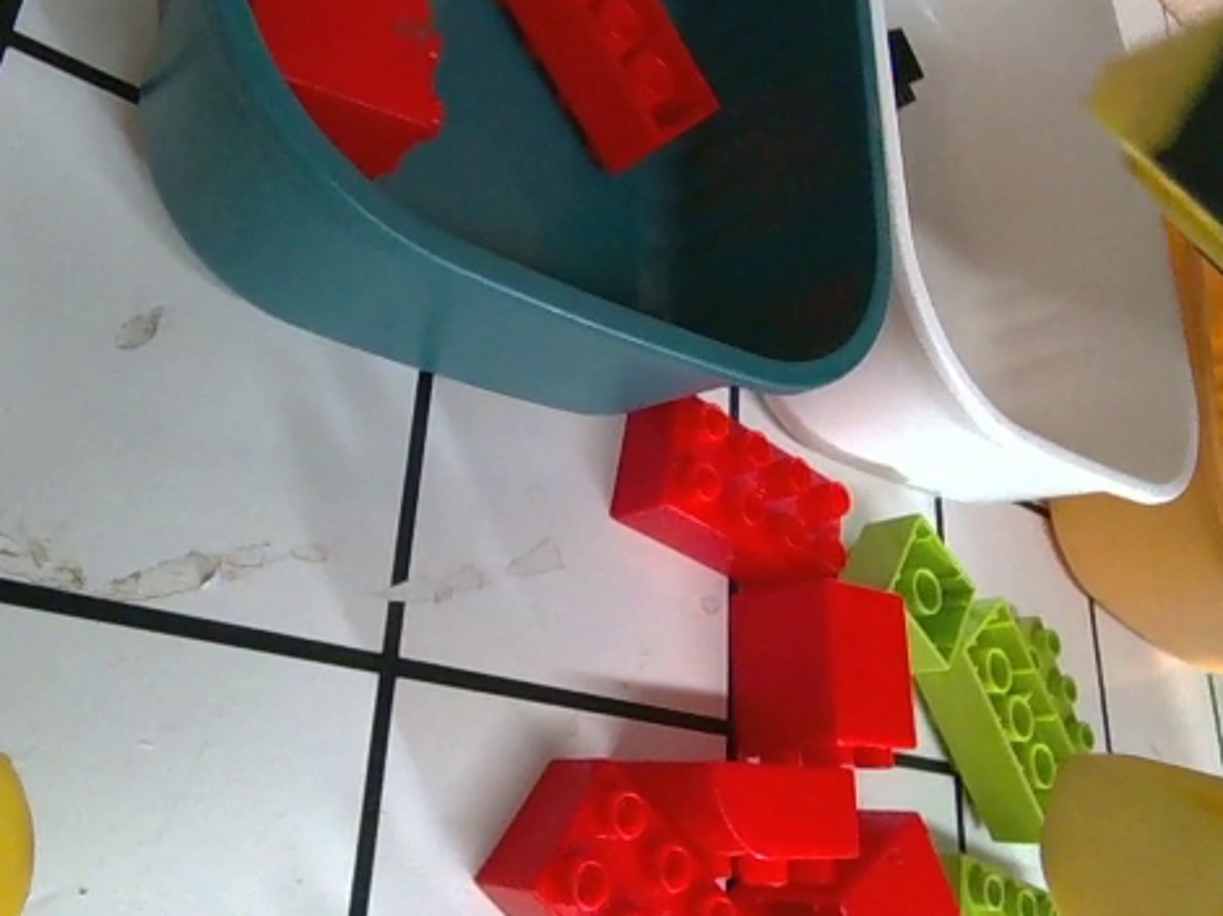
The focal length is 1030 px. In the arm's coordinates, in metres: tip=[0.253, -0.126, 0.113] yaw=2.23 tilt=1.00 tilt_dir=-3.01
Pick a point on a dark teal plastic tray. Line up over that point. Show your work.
Dark teal plastic tray: at (508, 266)
Spot straight below the gripper: (141, 800)
Gap right in the image: about 0.023 m
Gap up in the image: about 0.079 m
Image right, in the arm's axes = (cos(yaw), sin(yaw)) = (cos(2.23), sin(2.23)) = (-0.612, 0.790)
Image up, in the arm's axes = (-sin(yaw), cos(yaw)) = (-0.790, -0.612)
Move = gap right * image right + gap up * image up = 0.023 * (-0.612, 0.790) + 0.079 * (-0.790, -0.612) = (-0.076, -0.030) m
Target = tip + move = (0.253, -0.126) + (-0.076, -0.030) = (0.177, -0.156) m
Length of the move = sqrt((-0.076)^2 + (-0.030)^2) = 0.082 m
Already lined up (within 0.02 m)? 0.082 >= 0.02, so no
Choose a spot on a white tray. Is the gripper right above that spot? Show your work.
White tray: at (1023, 376)
Spot straight below the gripper: (141, 800)
Gap right in the image: about 0.288 m
Gap up in the image: about 0.145 m
Image right, in the arm's axes = (cos(yaw), sin(yaw)) = (cos(2.23), sin(2.23)) = (-0.612, 0.790)
Image up, in the arm's axes = (-sin(yaw), cos(yaw)) = (-0.790, -0.612)
Move = gap right * image right + gap up * image up = 0.288 * (-0.612, 0.790) + 0.145 * (-0.790, -0.612) = (-0.291, 0.139) m
Target = tip + move = (0.253, -0.126) + (-0.291, 0.139) = (-0.038, 0.013) m
Length of the move = sqrt((-0.291)^2 + 0.139^2) = 0.322 m
Lined up (within 0.02 m)? 0.322 >= 0.02, so no
